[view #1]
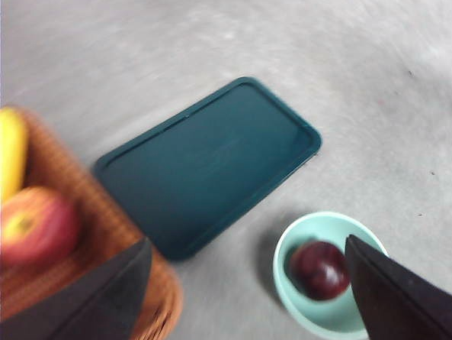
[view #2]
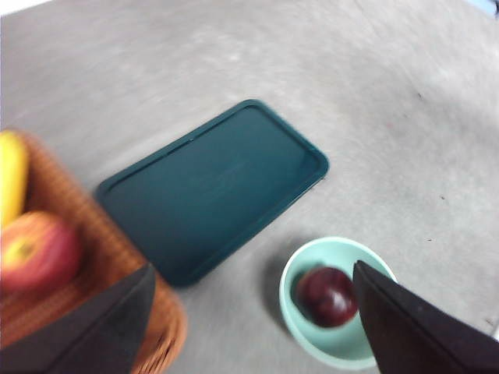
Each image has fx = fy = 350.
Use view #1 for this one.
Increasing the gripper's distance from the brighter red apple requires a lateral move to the right.
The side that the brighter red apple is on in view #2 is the left.
